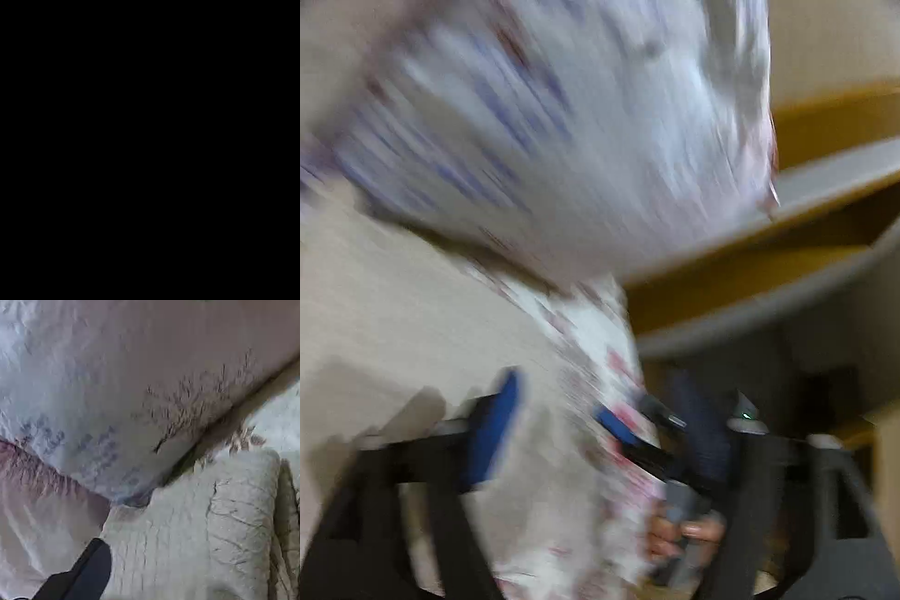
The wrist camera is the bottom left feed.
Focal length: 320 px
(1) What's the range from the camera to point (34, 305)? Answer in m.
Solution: Approx. 0.215 m.
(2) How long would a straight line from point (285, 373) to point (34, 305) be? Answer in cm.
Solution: Approx. 20.8 cm.
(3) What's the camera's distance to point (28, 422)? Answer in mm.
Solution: Approx. 305 mm.
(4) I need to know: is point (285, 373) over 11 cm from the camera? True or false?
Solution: True.
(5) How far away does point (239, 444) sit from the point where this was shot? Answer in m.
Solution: Approx. 0.251 m.
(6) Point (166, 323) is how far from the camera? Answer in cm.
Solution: Approx. 21.6 cm.
